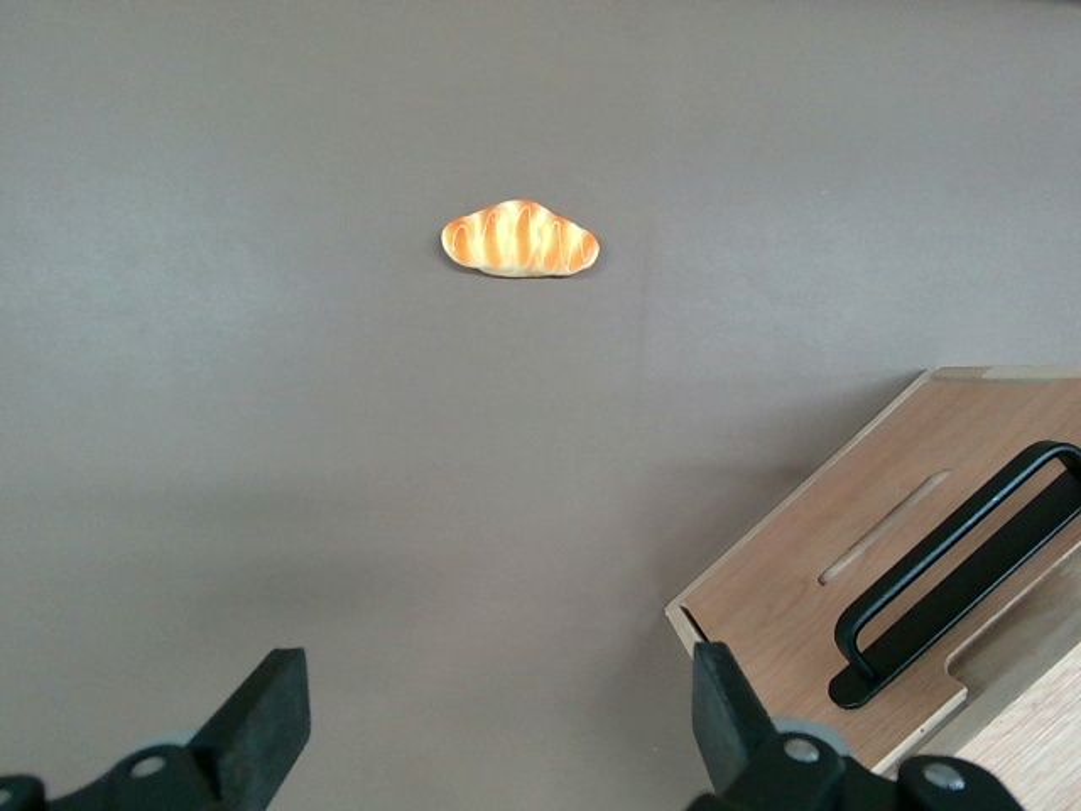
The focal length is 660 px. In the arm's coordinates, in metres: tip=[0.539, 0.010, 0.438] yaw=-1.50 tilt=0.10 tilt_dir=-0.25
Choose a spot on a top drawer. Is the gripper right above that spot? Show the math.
Top drawer: at (1014, 634)
Spot straight below the gripper: (515, 437)
Error right in the image ~ 0.240 m
Error up in the image ~ -0.067 m
Image right, in the arm's axes = (cos(yaw), sin(yaw)) = (cos(-1.50), sin(-1.50)) = (0.071, -0.997)
Image up, in the arm's axes = (-sin(yaw), cos(yaw)) = (0.997, 0.071)
Move = error right * image right + error up * image up = 0.240 * (0.071, -0.997) + (-0.067) * (0.997, 0.071) = (-0.050, -0.244) m
Goal = tip + move = (0.539, 0.010) + (-0.050, -0.244) = (0.489, -0.234) m
Distance to move = sqrt((-0.050)**2 + (-0.244)**2) = 0.249 m
Lined up (within 0.02 m)? 0.249 >= 0.02, so no
